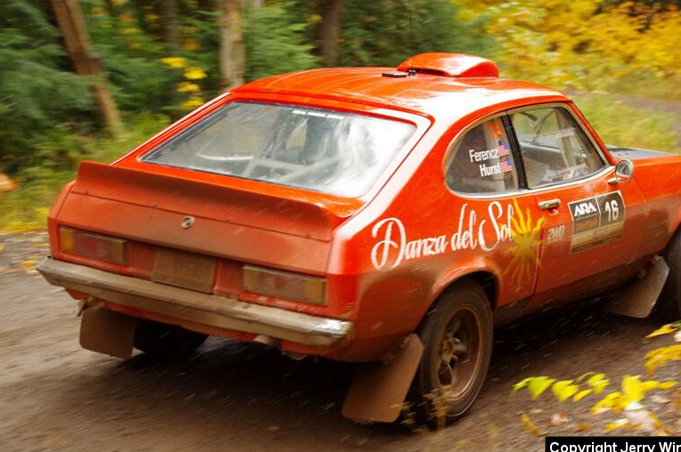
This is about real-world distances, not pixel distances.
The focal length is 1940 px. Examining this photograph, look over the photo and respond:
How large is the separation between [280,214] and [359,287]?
49 centimetres

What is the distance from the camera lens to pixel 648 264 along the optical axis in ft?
42.0

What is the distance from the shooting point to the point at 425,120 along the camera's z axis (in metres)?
9.46

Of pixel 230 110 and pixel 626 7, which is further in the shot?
pixel 626 7

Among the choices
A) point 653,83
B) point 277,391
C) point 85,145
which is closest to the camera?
point 277,391

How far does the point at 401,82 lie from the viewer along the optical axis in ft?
35.0

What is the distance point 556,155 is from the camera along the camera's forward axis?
11.2 meters

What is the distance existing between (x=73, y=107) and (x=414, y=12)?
31.2 ft

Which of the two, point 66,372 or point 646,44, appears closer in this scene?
point 66,372

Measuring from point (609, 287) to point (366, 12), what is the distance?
15496 millimetres

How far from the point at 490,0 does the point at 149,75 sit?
16607 millimetres

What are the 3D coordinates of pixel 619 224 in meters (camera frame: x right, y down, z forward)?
(1.66, -0.01, 11.53)

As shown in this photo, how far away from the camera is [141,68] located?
21567 mm

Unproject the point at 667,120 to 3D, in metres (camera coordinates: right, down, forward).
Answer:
(5.34, -1.72, 31.68)

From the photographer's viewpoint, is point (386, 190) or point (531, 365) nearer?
point (386, 190)

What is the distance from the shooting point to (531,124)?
11.0 m

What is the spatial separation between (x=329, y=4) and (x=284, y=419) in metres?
16.7

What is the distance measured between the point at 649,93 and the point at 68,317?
29.7 metres

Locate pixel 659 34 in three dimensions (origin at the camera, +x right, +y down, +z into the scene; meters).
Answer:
(7.73, -4.65, 47.03)

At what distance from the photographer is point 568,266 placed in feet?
35.5

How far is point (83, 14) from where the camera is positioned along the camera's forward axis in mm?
20345

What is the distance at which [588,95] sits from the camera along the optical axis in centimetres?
3565

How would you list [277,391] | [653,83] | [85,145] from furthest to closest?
[653,83] > [85,145] > [277,391]
